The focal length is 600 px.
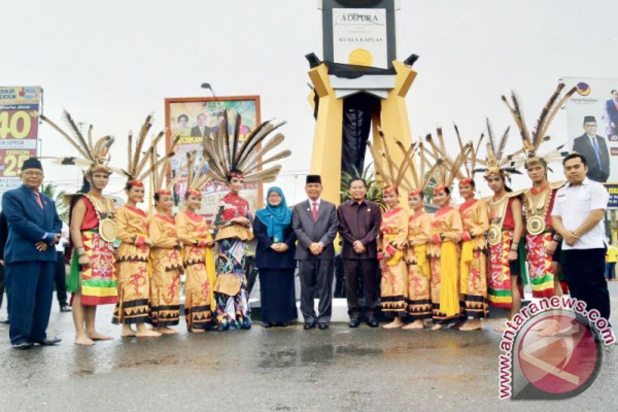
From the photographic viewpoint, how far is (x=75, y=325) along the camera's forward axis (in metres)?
5.99

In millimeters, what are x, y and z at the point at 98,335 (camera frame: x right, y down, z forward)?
(-2218, 1362, 6293)

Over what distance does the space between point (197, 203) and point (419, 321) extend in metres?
2.91

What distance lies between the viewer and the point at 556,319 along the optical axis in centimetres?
563

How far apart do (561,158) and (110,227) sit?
482 cm

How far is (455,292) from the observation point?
6578mm

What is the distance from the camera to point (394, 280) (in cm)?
689

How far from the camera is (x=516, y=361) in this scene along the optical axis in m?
3.78

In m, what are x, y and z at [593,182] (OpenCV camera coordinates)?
(2.50, -0.21, 5.26)

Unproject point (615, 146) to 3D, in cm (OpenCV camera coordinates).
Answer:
(867, -170, 1691)

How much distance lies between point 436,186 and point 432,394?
3.82m

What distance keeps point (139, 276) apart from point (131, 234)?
0.46m

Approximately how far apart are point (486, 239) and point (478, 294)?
24.2 inches

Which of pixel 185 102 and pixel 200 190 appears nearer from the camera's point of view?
pixel 200 190

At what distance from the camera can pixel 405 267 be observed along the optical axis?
274 inches

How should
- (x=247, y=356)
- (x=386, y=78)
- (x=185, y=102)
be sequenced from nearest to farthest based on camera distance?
1. (x=247, y=356)
2. (x=386, y=78)
3. (x=185, y=102)

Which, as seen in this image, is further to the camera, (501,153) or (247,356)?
(501,153)

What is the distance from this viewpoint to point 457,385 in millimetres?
3842

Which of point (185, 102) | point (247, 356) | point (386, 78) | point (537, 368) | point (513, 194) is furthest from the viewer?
point (185, 102)

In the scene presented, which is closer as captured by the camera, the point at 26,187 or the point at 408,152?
the point at 26,187

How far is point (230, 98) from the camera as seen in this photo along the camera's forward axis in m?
21.2

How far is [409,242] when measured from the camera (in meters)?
6.97

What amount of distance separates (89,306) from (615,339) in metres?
5.09
